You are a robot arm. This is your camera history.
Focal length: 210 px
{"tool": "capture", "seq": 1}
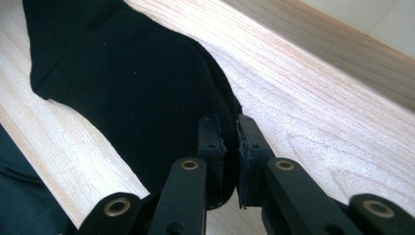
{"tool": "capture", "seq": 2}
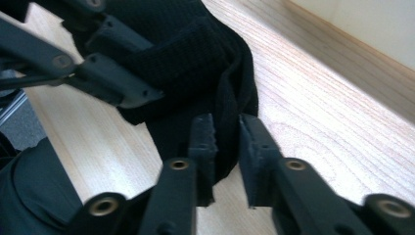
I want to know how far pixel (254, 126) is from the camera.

Approx. 8.2 cm

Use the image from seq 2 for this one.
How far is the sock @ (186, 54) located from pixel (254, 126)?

Approx. 4.3 cm

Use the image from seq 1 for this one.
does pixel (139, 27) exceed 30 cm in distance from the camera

Nope

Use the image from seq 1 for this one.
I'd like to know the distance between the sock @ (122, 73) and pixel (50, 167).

Approx. 8.8 cm

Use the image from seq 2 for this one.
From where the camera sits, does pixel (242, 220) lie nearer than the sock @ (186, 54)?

Nope

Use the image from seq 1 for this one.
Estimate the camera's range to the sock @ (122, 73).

Approx. 14.5 cm

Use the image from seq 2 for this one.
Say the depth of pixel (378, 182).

Approx. 10.8 cm

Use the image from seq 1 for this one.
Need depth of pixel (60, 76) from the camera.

Approx. 16.1 cm

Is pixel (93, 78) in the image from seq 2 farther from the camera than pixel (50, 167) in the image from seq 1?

Nope

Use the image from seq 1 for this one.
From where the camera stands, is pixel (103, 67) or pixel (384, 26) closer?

Pixel (384, 26)

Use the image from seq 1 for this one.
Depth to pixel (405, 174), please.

Approx. 10.6 cm

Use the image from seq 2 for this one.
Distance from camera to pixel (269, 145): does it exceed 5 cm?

Yep

